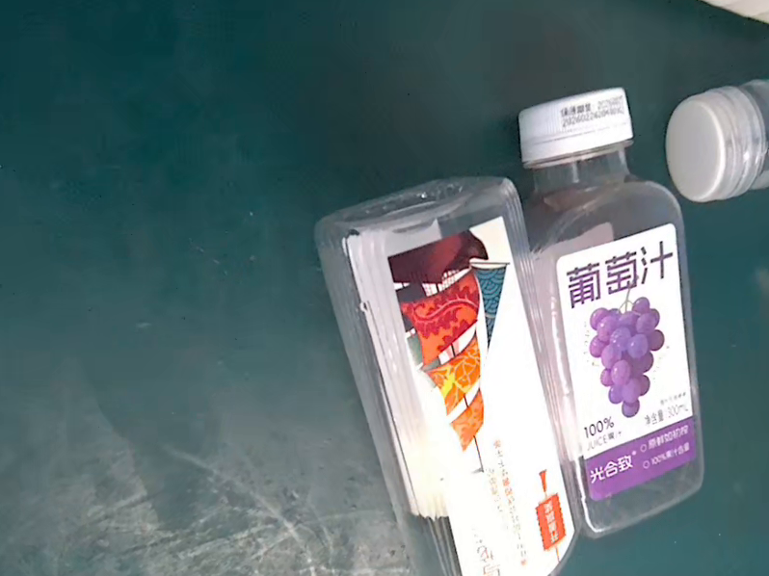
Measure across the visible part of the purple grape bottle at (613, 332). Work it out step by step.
Actual size ≈ 15.5 cm
Endpoints: (593, 92), (630, 523)
Apparent size = sqrt((630 - 593)^2 + (523 - 92)^2) = 433 px
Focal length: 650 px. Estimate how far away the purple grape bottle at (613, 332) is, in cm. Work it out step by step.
Distance from the camera = focal length * actual size / apparent size = 650 * 15.5 / 433 = 23.3 cm
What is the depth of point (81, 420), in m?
0.22
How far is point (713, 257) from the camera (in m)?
0.30
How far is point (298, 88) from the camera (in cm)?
22.1
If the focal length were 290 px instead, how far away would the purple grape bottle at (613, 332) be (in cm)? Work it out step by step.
Distance from the camera = focal length * actual size / apparent size = 290 * 15.5 / 433 = 10.4 cm
